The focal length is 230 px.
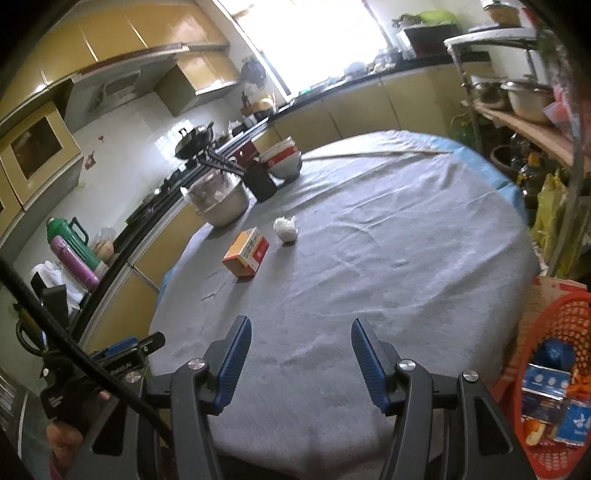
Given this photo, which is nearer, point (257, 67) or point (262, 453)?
point (262, 453)

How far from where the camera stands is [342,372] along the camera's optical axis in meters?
0.205

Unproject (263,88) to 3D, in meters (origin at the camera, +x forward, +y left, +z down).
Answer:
(1.677, 0.332, -1.623)

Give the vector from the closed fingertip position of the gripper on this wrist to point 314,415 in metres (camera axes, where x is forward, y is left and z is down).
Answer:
(0.055, -0.014, 0.115)

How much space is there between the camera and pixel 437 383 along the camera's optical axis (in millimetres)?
65

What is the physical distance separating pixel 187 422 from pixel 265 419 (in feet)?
0.647

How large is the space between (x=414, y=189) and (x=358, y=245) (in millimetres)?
153

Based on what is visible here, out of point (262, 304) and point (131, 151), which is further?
point (131, 151)

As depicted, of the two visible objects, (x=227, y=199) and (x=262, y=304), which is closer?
(x=262, y=304)

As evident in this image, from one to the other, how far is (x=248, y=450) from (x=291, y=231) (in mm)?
339

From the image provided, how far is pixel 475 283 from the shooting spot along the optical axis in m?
0.182

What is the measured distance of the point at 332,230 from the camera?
37.4cm

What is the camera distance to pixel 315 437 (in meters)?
0.166

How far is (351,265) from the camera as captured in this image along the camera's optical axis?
300 mm

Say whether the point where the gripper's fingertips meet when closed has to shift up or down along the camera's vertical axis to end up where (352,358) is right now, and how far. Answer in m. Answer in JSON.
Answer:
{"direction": "down", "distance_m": 0.063}

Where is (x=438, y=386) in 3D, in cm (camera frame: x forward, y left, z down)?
(6.4, -5.3, 4.7)

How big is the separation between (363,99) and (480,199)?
135.5 centimetres

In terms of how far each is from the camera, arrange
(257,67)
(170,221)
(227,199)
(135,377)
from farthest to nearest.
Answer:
1. (257,67)
2. (170,221)
3. (227,199)
4. (135,377)

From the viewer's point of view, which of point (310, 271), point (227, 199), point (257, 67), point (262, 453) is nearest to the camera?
point (262, 453)

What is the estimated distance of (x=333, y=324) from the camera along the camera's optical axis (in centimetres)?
25.2

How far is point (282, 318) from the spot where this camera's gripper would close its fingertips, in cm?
17.3

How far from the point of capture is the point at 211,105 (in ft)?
5.503

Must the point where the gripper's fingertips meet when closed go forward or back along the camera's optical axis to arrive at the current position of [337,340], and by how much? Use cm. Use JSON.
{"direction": "forward", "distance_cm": 10.5}

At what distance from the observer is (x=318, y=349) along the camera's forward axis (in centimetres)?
23.8

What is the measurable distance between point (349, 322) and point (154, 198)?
0.869 metres

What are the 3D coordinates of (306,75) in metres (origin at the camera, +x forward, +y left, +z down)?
(1.594, -0.071, -1.710)

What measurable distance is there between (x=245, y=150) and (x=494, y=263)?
1.292 m
